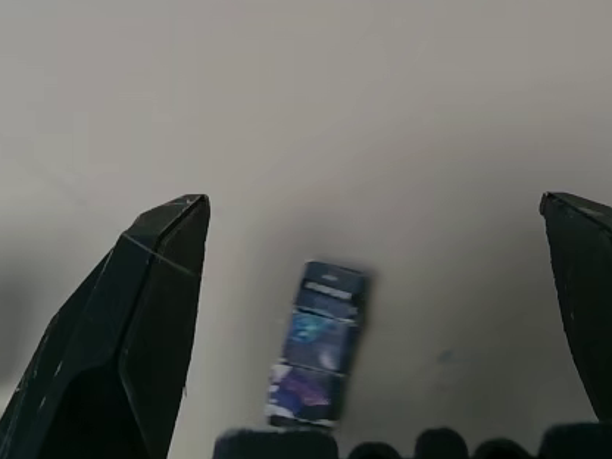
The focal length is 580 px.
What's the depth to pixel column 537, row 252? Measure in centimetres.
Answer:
Looks like 15.6 centimetres.
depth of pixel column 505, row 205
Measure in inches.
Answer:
Estimated at 6.4 inches.
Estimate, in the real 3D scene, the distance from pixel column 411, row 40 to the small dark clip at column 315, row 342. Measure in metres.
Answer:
Approximately 0.102 metres.
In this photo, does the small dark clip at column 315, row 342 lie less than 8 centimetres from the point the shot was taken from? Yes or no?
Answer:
no
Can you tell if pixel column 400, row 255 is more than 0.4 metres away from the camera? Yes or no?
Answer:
no
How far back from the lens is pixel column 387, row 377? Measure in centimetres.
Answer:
Its depth is about 15.3 centimetres.
